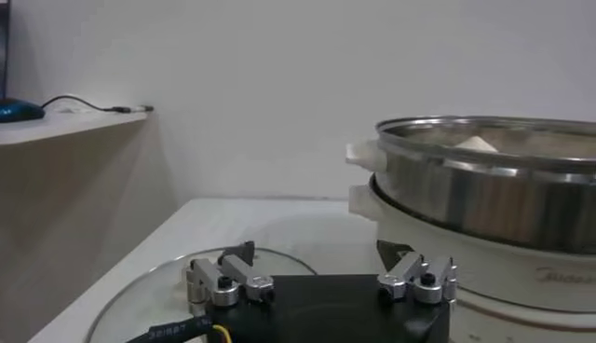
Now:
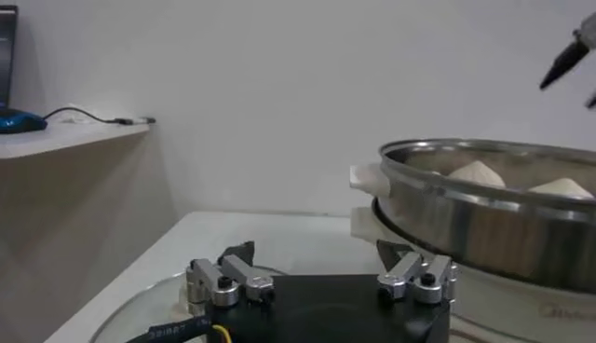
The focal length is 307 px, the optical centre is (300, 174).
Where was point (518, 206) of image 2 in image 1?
[515, 171]
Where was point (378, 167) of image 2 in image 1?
[375, 143]
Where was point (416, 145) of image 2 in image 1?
[413, 123]
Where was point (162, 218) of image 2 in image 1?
[163, 206]
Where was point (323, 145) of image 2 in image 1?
[322, 129]
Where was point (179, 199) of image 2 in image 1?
[179, 187]
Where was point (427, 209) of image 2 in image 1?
[425, 180]
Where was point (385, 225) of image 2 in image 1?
[383, 200]
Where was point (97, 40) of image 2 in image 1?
[91, 28]
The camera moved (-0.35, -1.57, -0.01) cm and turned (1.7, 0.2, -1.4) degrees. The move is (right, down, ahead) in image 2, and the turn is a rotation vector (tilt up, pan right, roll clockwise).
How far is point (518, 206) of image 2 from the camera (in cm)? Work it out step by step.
In image 1: (515, 171)
Lens distortion: small
Corrected for the turn = (515, 171) rotated by (-1.7, -0.2, 1.4) degrees = (513, 185)
Shift in y = 185 − 206 = -21 px
Pixels from centre = 185 − 174 = 11 px
Depth = (focal length × move down − pixels from centre × move ahead) ÷ shift = (307 × (-1.57) − 11 × (-0.01)) ÷ (-21) = (-481.99 − (-0.11)) ÷ (-21) = -481.88 ÷ (-21) = 22.9 cm
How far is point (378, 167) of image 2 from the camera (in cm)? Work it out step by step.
In image 1: (375, 143)
Lens distortion: small
Corrected for the turn = (375, 143) rotated by (-1.7, -0.2, 1.4) degrees = (374, 154)
Shift in y = 154 − 167 = -13 px
Pixels from centre = 154 − 174 = -20 px
Depth = (focal length × move down − pixels from centre × move ahead) ÷ shift = (307 × (-1.57) − (-20) × (-0.01)) ÷ (-13) = (-481.99 − 0.2) ÷ (-13) = -482.19 ÷ (-13) = 37.1 cm
